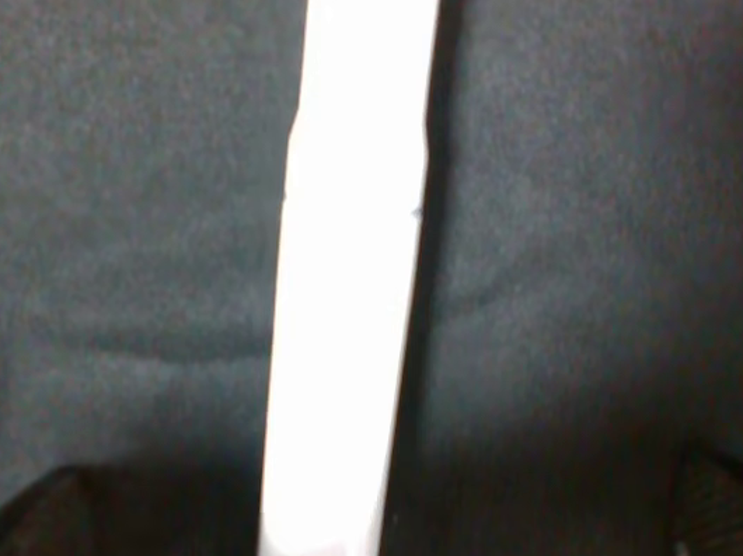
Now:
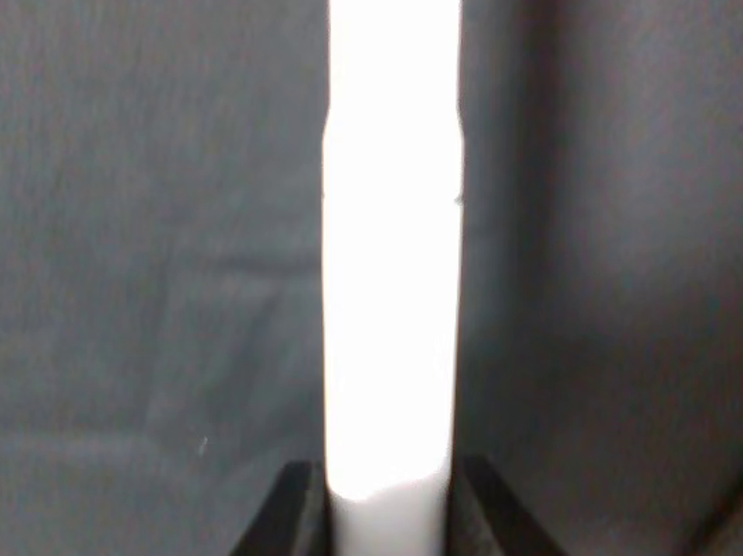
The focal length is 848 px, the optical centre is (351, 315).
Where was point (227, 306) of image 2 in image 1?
[108, 399]
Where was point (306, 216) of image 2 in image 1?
[223, 272]
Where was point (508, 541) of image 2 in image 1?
on the gripper
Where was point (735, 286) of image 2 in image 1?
out of view
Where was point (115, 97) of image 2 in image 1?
out of view
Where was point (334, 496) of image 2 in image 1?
moved
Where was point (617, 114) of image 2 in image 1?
[673, 133]
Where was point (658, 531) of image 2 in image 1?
out of view
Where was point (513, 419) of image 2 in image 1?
out of view
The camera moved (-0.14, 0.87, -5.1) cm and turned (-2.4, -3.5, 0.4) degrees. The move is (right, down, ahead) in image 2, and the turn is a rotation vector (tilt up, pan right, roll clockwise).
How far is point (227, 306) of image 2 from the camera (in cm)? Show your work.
Same point in image 1: (108, 399)
Lens distortion: small
With the camera's turn undone = (108, 399) rotated by (2.4, 3.5, -0.4) degrees = (164, 364)
Parallax in x = 164 - 227 = -63 px
Pixels from centre = 164 - 351 = -187 px
Depth = (focal length * move right - pixels from centre * move ahead) / parallax = (848 * (-0.14) - (-187) * (-5.1)) / (-63) = (-118.72 - 953.7) / (-63) = -1072.42 / (-63) = 17.0 cm
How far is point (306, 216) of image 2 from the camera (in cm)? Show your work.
Same point in image 1: (223, 272)
Lens distortion: small
With the camera's turn undone = (223, 272) rotated by (2.4, 3.5, -0.4) degrees = (275, 237)
Parallax in x = 275 - 306 = -31 px
Pixels from centre = 275 - 351 = -76 px
Depth = (focal length * move right - pixels from centre * move ahead) / parallax = (848 * (-0.14) - (-76) * (-5.1)) / (-31) = (-118.72 - 387.6) / (-31) = -506.32 / (-31) = 16.3 cm
